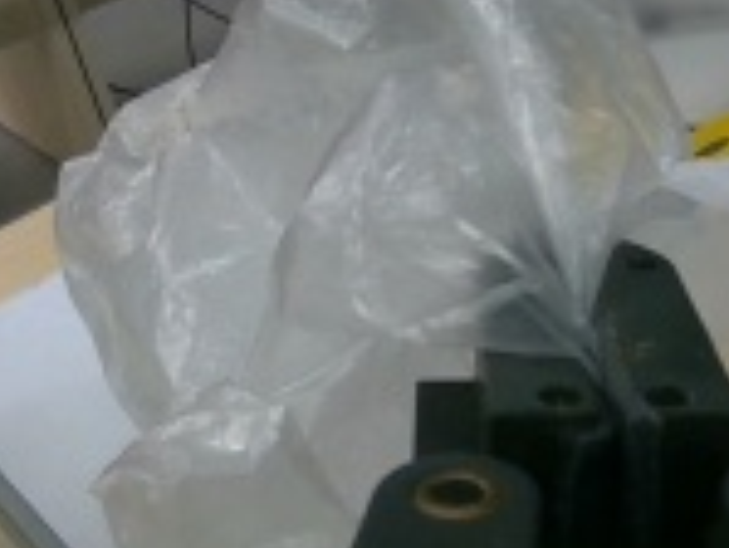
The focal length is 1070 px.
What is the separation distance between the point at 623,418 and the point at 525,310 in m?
0.04

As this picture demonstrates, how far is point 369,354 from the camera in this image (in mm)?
152

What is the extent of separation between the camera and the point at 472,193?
0.13 metres

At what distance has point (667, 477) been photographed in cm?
7.7

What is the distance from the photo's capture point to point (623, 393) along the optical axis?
0.275 feet

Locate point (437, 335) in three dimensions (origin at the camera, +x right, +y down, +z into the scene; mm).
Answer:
(10, 8, 133)

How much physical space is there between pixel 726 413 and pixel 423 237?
2.65 inches

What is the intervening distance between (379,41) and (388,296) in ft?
0.14

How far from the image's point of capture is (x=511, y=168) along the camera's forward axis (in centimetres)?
12.7

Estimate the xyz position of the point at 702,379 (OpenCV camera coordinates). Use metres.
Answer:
(0.027, 0.008, 0.083)

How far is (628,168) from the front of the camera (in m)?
0.13

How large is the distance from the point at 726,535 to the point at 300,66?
122 millimetres

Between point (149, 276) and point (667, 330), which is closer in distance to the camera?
point (667, 330)

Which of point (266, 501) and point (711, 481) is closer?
point (711, 481)

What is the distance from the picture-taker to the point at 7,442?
371mm

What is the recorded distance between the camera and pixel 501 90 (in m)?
0.13

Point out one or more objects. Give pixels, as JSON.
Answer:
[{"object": "film", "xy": [423, 154]}]

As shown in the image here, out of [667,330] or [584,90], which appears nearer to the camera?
[667,330]
